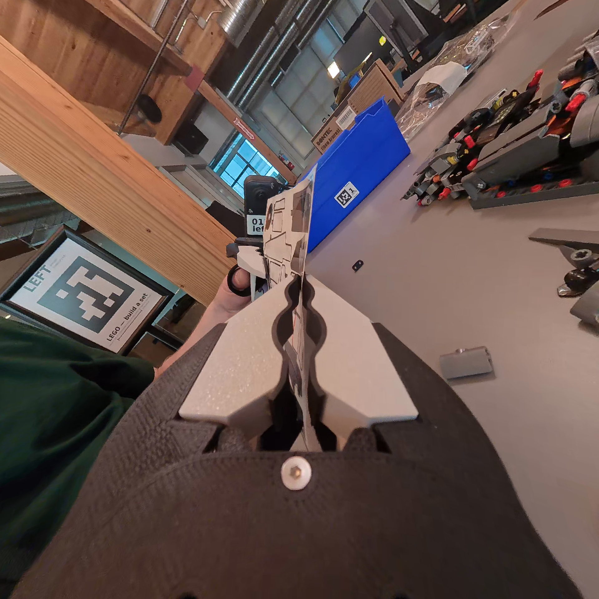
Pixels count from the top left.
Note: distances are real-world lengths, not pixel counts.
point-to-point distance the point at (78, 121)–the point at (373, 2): 1.52m
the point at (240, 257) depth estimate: 0.27m
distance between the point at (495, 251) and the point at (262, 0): 5.30m
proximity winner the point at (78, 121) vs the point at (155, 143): The point at (78, 121)
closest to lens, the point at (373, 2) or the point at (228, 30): The point at (373, 2)
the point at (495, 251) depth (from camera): 0.18m
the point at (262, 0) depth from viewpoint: 3.47m
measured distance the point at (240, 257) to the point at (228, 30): 4.96m
